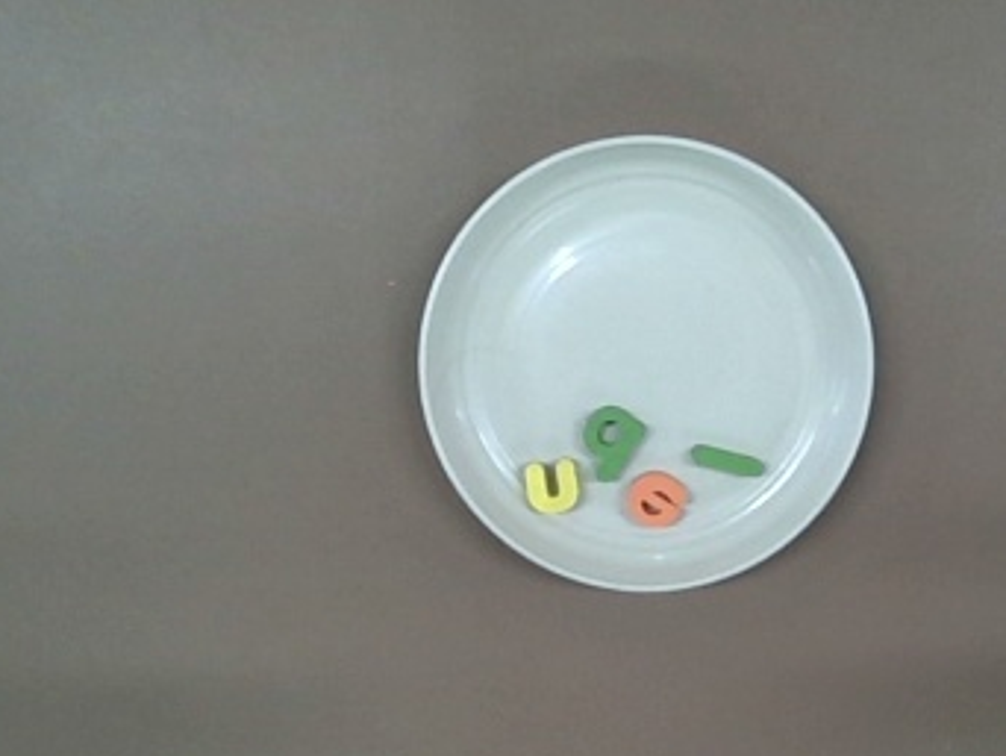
> Planning a pinch grasp on the beige plate at (522, 222): how wide is it? Report lengths in centimeters.
19.9 centimeters
> What's the camera's distance to the beige plate at (522, 222)? Report lengths in centimeters.
49.8 centimeters
